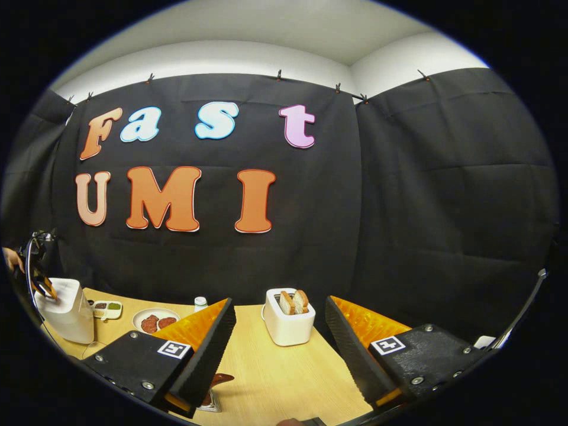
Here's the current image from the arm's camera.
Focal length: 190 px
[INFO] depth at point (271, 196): 803 millimeters.
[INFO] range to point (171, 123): 667 millimeters.
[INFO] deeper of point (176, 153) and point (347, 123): Point (347, 123).
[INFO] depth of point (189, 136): 698 millimeters.
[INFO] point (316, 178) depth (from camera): 855 millimeters.
